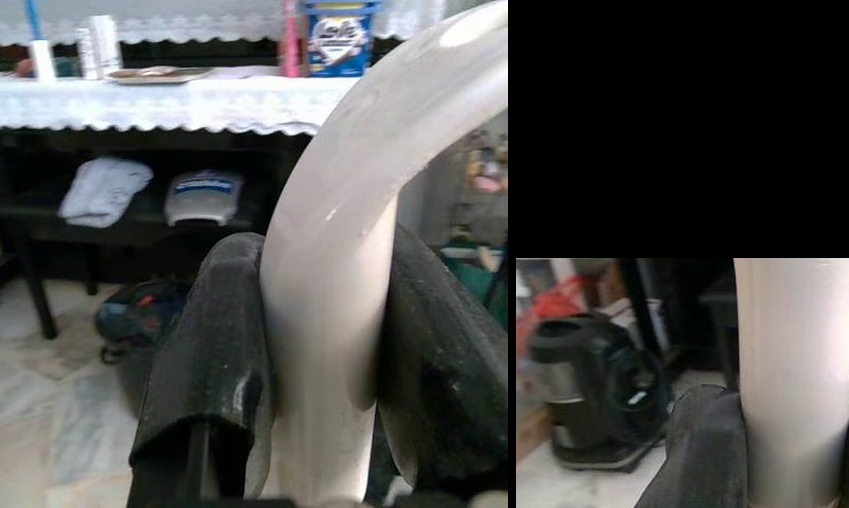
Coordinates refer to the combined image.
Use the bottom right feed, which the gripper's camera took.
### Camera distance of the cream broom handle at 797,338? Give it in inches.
2.8 inches

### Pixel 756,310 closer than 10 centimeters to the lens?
yep

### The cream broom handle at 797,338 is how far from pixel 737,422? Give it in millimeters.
19 millimeters

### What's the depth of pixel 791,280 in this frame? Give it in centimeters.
6.6 centimeters

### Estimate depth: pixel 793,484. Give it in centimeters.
8.3 centimeters

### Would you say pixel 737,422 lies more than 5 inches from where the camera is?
nope

